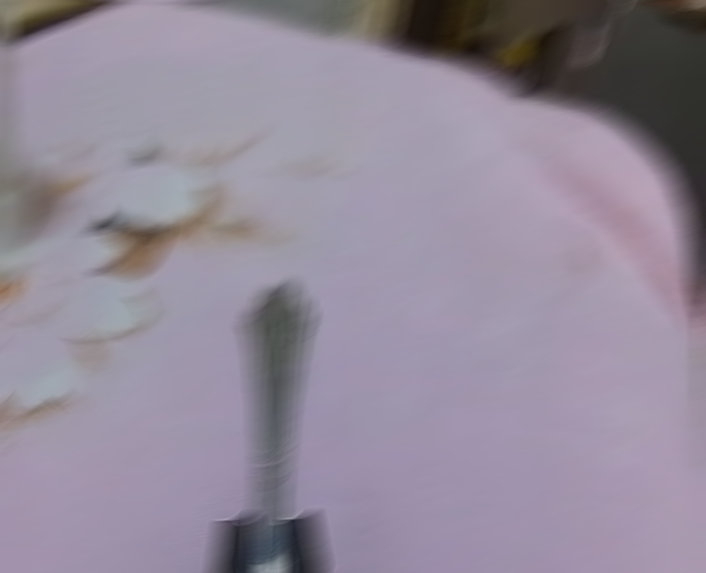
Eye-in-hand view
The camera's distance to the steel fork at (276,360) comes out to 17.6 centimetres.
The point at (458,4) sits 156.1 centimetres from the camera.
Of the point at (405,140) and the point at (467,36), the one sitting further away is the point at (467,36).
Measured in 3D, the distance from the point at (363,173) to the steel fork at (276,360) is 13.0 centimetres.
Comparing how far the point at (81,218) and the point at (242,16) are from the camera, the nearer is the point at (81,218).
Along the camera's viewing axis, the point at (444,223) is 25.6 centimetres out.
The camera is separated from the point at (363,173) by 27.5 centimetres.
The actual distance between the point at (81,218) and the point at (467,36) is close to 172.5 centimetres.
